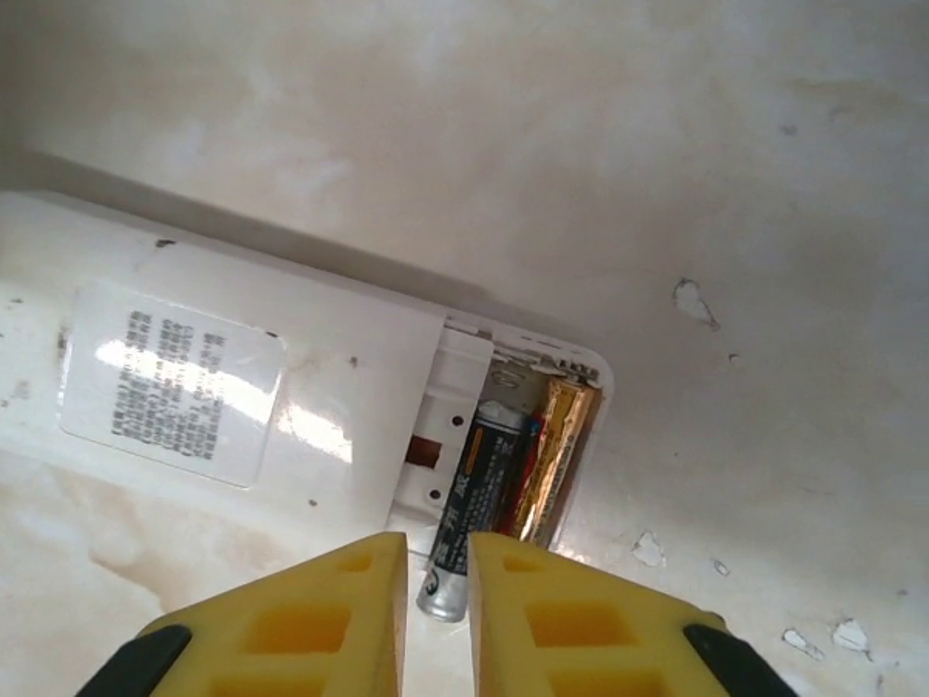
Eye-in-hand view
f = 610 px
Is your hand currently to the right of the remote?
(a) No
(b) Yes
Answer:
b
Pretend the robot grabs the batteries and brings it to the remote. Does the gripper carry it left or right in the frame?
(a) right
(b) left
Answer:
b
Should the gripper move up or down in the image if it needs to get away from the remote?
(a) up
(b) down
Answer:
b
